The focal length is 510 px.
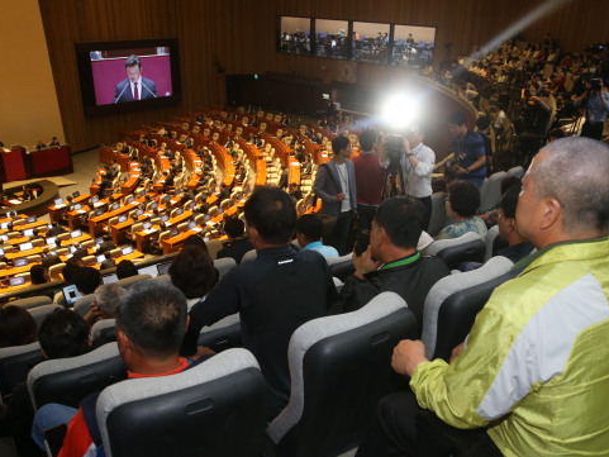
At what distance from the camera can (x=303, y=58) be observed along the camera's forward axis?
19561 millimetres

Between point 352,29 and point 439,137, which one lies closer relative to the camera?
point 439,137

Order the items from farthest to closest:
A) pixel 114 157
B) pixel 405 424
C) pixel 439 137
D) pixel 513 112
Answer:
1. pixel 114 157
2. pixel 439 137
3. pixel 513 112
4. pixel 405 424

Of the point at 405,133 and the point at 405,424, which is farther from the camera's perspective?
the point at 405,133

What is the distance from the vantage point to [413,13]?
16.9 meters

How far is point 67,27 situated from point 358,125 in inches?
357

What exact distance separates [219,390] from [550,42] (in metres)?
16.3

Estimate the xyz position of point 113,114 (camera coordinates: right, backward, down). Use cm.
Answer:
(-619, -1697, -371)

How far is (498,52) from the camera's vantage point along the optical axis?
1509 cm

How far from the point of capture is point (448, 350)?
5.76 ft

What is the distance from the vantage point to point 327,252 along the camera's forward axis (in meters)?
3.35

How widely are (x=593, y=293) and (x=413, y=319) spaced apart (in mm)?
659

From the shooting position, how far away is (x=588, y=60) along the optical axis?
12429 millimetres

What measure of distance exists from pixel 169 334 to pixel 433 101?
37.3ft

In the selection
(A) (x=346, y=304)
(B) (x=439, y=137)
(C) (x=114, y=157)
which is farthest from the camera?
(C) (x=114, y=157)

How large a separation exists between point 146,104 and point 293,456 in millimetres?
17505

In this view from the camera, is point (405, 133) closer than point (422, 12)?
Yes

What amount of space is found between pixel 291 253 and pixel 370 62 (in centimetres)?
1732

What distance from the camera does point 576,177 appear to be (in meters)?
1.11

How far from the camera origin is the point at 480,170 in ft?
16.6

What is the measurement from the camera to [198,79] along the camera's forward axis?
63.5 ft

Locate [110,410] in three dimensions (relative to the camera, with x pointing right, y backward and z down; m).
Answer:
(-0.47, -1.28, 0.45)

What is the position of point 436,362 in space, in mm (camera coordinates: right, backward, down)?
(353, -1329, 359)
